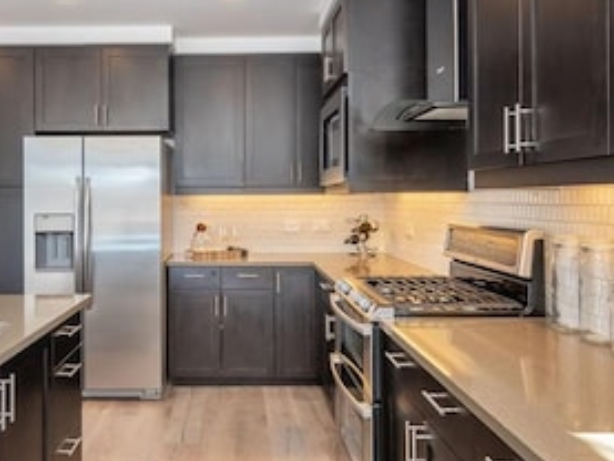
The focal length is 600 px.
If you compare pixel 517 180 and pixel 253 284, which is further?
pixel 253 284

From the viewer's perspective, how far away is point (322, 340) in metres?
4.44

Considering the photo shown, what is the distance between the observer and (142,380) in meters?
4.11

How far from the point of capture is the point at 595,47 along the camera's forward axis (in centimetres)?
141

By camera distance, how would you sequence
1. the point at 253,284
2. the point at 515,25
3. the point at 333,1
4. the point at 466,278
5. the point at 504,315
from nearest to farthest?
1. the point at 515,25
2. the point at 504,315
3. the point at 466,278
4. the point at 333,1
5. the point at 253,284

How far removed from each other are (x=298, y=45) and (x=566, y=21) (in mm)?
3458

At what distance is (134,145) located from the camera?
4088 mm

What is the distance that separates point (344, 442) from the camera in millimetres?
2859

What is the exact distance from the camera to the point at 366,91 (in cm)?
328

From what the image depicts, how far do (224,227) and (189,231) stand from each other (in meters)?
0.30

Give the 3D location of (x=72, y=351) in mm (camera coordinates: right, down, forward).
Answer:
(-1031, 525, 2502)

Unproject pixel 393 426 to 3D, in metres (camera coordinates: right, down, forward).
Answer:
(0.29, 0.70, 2.22)

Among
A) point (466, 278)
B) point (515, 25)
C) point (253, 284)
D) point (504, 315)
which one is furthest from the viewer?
point (253, 284)

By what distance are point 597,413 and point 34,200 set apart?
3.76 m

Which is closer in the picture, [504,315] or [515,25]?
[515,25]

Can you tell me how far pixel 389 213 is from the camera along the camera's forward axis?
4778 millimetres

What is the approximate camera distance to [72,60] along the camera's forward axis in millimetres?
4267

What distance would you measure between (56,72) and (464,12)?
314 centimetres

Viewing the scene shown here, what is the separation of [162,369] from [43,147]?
1794 mm

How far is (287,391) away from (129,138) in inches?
84.7

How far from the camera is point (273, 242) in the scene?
508 cm

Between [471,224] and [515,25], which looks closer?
[515,25]

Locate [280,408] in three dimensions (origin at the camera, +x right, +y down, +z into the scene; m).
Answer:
(-0.20, 1.19, 4.03)
